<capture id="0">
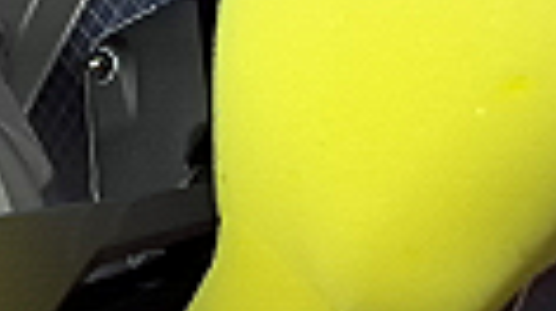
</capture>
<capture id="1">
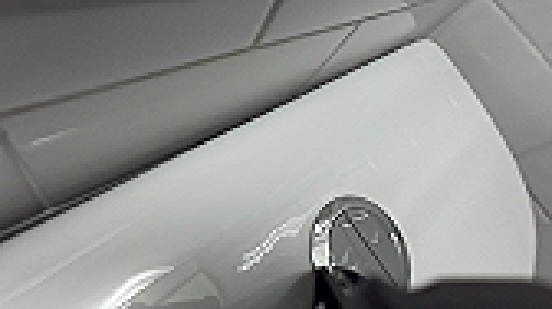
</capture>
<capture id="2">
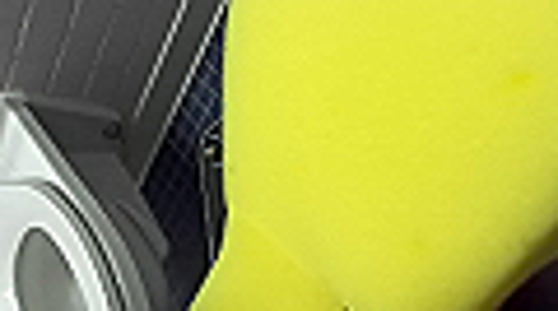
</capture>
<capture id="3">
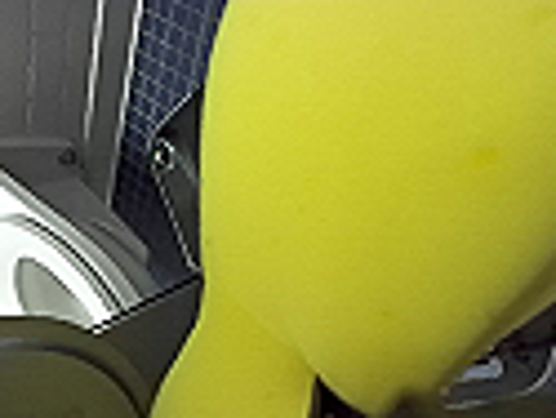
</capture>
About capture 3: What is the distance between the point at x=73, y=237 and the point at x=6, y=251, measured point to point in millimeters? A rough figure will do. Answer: Between the point at x=73, y=237 and the point at x=6, y=251, the distance is 187 millimeters.
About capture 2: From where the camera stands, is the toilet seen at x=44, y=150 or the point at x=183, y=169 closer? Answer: Between the toilet seen at x=44, y=150 and the point at x=183, y=169, the one closer to the camera is the toilet seen at x=44, y=150.
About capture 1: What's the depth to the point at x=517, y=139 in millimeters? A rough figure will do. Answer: The point at x=517, y=139 is at a depth of 284 millimeters.
